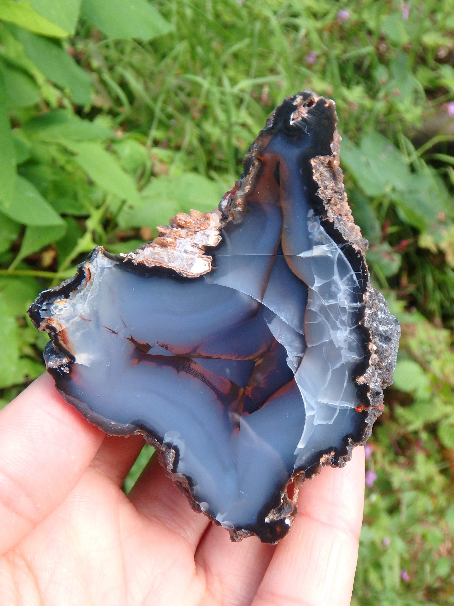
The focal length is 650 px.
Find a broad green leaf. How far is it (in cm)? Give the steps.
Pixel: (172, 199)
Edges: (118, 219), (223, 186)
Apparent size = √((223 - 118)² + (219 - 186)²) = 110 px
Physical size ≈ 5.0 cm
Distance = focal length × physical size / apparent size = 650 × 5.0 / 110 = 29.5 cm
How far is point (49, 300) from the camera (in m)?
0.21
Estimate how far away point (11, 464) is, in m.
0.20
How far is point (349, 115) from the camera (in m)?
0.36
